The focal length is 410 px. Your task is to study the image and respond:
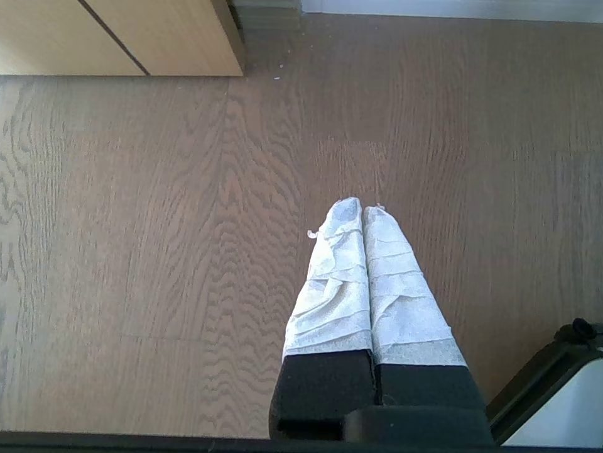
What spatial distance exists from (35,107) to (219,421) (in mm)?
614

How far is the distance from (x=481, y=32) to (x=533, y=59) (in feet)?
0.331

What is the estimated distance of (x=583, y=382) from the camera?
1.334ft

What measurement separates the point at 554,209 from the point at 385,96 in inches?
13.20

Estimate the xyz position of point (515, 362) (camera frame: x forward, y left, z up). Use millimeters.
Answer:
(613, -333, -211)

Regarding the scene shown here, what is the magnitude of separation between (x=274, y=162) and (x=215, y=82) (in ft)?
0.589

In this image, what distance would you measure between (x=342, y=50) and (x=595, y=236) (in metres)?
0.524

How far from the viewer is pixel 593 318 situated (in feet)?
2.004

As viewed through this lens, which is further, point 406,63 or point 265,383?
point 406,63

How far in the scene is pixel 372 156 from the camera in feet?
2.223

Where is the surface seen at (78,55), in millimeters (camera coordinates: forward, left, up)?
(646, 345, 265)

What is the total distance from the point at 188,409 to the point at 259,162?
16.06 inches

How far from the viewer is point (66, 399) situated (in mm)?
648

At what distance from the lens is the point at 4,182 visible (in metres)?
0.708

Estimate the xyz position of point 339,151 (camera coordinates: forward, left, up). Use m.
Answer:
(0.683, -0.065, 0.126)

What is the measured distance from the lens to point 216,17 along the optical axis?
54.0 centimetres

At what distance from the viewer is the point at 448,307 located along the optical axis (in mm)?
631

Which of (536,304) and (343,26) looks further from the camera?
(343,26)

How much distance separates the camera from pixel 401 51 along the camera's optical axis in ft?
2.302

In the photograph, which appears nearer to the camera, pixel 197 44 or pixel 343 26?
pixel 197 44

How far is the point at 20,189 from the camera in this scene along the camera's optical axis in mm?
705
